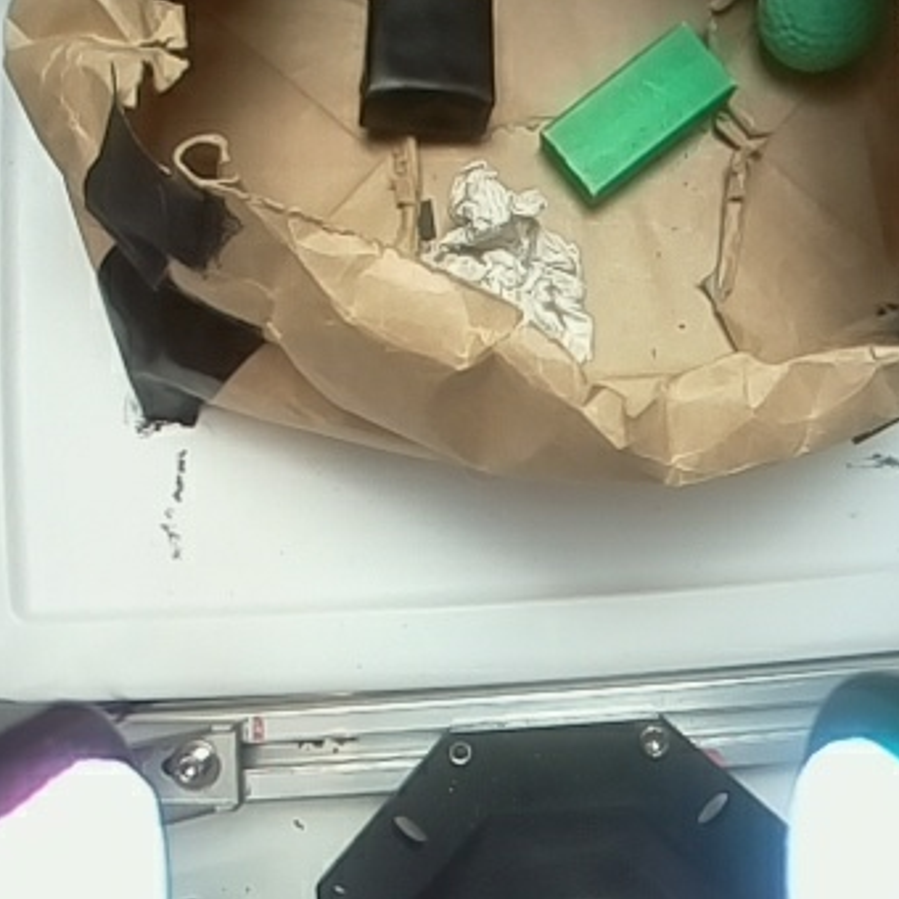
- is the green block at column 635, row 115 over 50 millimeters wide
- No
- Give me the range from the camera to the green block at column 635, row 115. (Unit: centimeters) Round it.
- I'd estimate 29 centimeters.
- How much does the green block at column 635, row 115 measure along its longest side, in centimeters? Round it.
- Around 7 centimeters, longest side.
